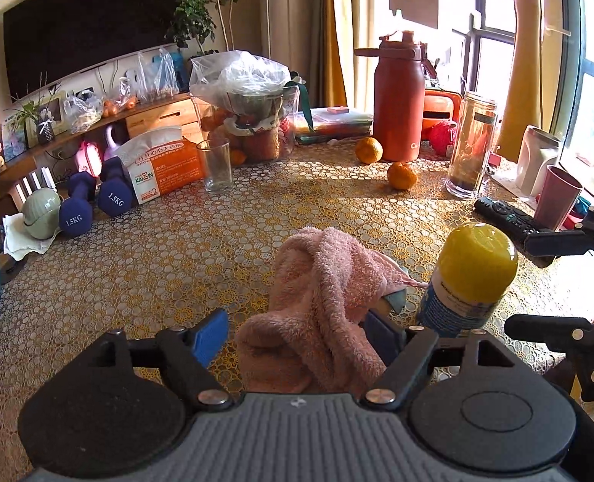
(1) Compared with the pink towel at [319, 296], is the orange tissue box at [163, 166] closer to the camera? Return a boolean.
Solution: false
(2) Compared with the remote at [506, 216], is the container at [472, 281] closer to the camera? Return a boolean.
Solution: true
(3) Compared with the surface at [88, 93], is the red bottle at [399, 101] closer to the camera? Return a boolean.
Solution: true
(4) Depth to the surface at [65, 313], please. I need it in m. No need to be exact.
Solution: 0.25 m
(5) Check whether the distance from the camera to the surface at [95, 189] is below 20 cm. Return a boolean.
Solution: false
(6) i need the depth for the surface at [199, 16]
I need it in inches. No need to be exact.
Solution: 46 in
